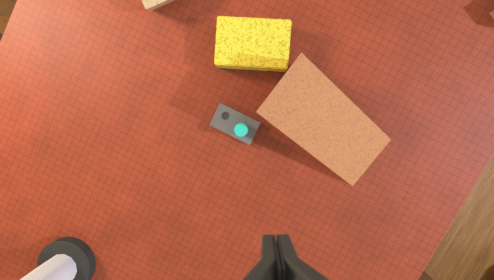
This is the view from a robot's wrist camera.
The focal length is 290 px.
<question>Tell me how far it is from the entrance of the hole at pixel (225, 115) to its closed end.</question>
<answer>0.6 centimetres</answer>
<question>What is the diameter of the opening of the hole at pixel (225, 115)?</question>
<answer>1.3 centimetres</answer>
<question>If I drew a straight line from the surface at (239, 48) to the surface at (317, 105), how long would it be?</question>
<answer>13.7 centimetres</answer>
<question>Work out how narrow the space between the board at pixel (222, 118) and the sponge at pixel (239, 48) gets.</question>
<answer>5.2 centimetres</answer>
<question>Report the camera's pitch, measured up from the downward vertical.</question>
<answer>5 deg</answer>
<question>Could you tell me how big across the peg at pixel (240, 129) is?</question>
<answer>1.9 centimetres</answer>
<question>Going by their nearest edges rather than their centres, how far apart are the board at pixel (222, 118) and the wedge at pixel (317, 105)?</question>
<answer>0.8 centimetres</answer>
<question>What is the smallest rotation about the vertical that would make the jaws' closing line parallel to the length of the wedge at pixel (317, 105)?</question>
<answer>38 deg</answer>
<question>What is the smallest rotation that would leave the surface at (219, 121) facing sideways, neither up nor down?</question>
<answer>89 deg</answer>
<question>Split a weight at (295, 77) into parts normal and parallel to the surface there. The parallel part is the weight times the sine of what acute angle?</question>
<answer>25 deg</answer>
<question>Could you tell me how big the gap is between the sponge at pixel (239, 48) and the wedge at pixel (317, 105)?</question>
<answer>0.4 centimetres</answer>
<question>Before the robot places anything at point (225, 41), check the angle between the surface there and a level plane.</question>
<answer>0 deg</answer>
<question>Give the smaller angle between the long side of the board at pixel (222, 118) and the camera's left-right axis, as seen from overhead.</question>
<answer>26 deg</answer>
